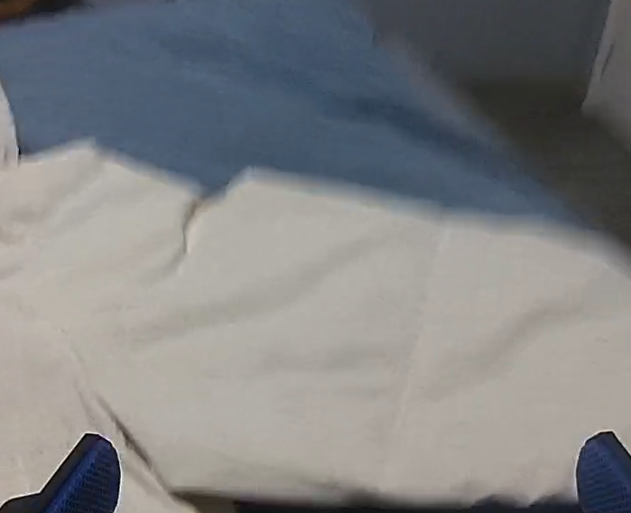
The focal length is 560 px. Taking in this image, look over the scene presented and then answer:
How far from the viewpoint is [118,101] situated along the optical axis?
52.8 centimetres

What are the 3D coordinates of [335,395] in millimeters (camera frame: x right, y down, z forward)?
(9, 63, 251)

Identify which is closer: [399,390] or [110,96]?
[399,390]

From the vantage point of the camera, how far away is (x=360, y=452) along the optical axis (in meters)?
0.228

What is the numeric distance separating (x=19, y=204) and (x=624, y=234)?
5.097 feet

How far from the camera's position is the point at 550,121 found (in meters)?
2.017

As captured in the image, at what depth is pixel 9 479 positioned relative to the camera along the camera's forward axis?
22.6 centimetres

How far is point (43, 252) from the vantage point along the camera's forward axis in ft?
1.125

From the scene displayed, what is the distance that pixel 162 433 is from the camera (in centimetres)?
23.4

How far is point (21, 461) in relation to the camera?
0.765 feet

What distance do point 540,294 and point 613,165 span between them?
179.3cm

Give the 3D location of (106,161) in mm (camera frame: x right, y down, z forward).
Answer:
(-163, -75, 411)

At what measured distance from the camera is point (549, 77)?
83.72 inches

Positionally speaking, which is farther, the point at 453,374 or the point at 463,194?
the point at 463,194

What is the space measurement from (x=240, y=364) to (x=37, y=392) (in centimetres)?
11.2

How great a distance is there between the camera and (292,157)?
1.410 feet

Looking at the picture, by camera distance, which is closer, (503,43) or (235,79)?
(235,79)

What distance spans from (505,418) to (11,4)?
1.624 metres

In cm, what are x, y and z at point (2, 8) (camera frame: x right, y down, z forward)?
(-87.5, -69.4, 126.5)

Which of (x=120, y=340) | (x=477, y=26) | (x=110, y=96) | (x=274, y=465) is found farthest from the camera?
(x=477, y=26)

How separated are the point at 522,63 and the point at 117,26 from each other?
1787 millimetres

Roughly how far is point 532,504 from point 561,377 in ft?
0.234

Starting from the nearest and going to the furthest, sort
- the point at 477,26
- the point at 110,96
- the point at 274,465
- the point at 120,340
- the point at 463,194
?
the point at 274,465
the point at 120,340
the point at 463,194
the point at 110,96
the point at 477,26
